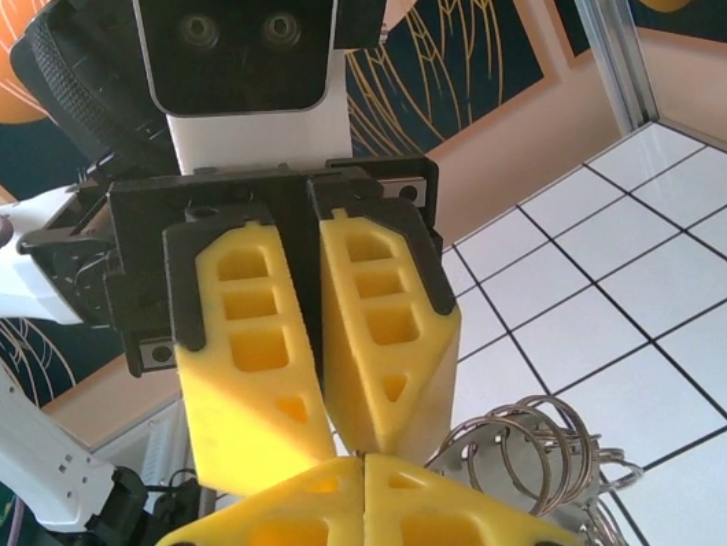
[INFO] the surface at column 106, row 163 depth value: 221mm
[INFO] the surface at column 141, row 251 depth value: 144mm
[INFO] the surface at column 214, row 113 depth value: 134mm
